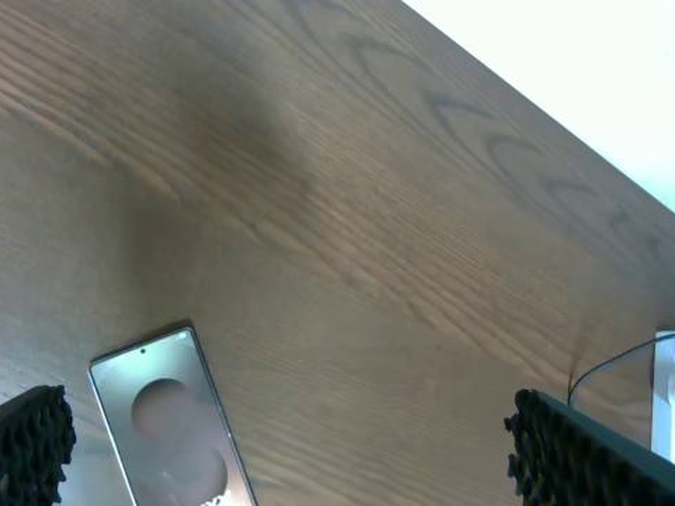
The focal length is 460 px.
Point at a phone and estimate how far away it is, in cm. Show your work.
Pixel: (152, 384)
Endpoints: (116, 450), (222, 413)
Size in pixels = √((222 - 116)² + (450 - 413)²) = 112 px
Actual size ≈ 7.9 cm
Distance = focal length × actual size / size in pixels = 460 × 7.9 / 112 = 32.4 cm
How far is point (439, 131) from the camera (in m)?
0.52
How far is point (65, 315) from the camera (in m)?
0.33
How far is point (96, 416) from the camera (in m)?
0.32
